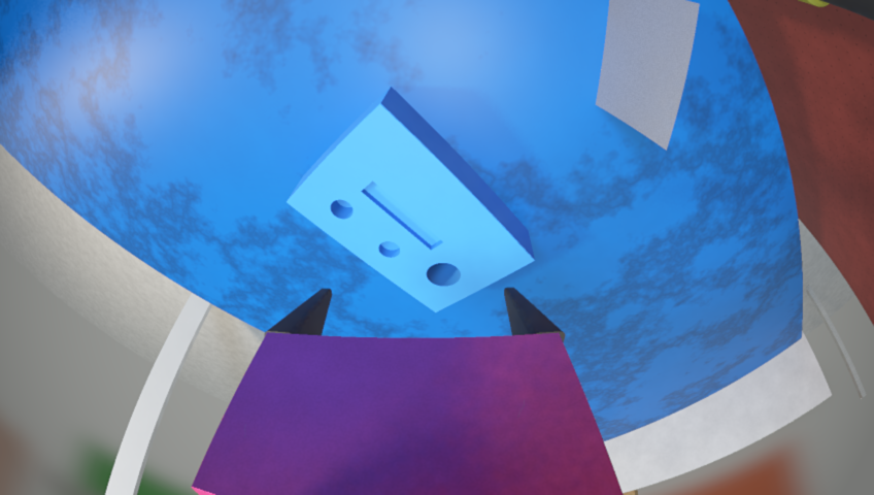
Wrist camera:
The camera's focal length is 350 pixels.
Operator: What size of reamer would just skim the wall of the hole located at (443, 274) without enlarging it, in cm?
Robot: 3.0
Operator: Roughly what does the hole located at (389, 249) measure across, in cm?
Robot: 1.8
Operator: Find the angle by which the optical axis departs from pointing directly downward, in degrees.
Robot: 42
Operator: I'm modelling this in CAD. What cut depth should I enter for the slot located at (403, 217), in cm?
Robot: 0.6
